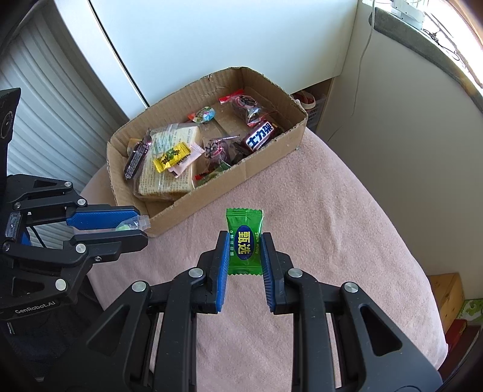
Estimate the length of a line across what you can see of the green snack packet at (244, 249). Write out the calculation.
True span ≈ 4.5 cm
Edges: (244, 208), (244, 273)
Apparent span = 273 − 208 = 65 px
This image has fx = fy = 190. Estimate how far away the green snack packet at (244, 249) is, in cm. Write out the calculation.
Depth = focal length × true span ÷ apparent span = 190 × 4.5 ÷ 65 = 13.2 cm
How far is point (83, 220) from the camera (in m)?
0.098
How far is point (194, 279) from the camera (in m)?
0.073
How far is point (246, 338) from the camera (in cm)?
17.7
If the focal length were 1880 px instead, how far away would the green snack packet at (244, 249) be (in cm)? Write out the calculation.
Depth = focal length × true span ÷ apparent span = 1880 × 4.5 ÷ 65 = 130.2 cm
